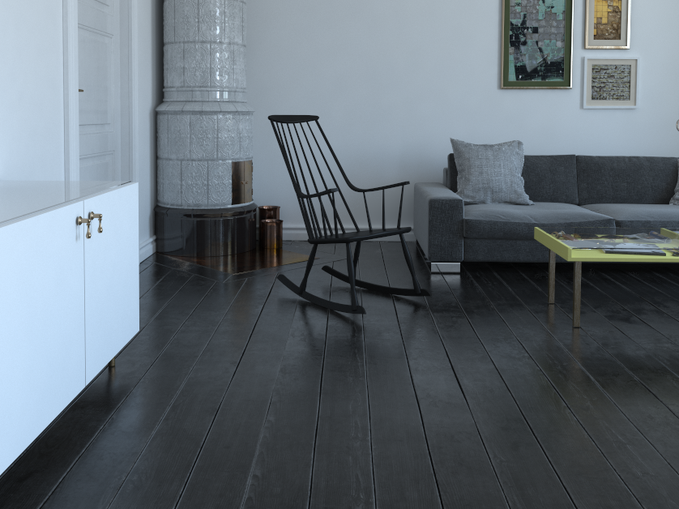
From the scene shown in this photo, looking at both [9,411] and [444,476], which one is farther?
[444,476]

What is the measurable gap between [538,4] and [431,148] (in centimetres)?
140

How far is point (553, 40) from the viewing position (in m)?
5.41

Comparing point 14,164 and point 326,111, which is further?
point 326,111

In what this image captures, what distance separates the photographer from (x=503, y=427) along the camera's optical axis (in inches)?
95.5

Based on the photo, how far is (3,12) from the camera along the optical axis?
2.81 m

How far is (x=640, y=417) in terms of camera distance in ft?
8.22

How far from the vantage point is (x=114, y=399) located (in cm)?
262

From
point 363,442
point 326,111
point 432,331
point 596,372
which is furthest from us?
point 326,111

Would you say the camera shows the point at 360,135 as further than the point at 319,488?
Yes

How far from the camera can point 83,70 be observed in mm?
3845

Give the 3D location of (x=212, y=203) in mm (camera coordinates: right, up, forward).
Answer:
(-893, 363, 5029)

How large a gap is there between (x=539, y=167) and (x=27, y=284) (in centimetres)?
406

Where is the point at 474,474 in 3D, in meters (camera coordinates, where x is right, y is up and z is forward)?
(0.38, -0.61, 2.13)

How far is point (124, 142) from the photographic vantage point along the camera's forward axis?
14.9 feet

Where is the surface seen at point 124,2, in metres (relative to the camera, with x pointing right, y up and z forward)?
(-1.37, 1.60, 4.37)

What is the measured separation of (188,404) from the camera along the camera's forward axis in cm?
259

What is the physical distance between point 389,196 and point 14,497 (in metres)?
4.02

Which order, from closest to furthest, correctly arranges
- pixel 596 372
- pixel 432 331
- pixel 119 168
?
pixel 596 372 → pixel 432 331 → pixel 119 168

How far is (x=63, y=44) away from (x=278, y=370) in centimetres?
192

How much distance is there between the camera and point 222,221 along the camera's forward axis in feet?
16.6

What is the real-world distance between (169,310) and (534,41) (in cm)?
350

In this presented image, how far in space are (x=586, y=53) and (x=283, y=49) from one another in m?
2.38
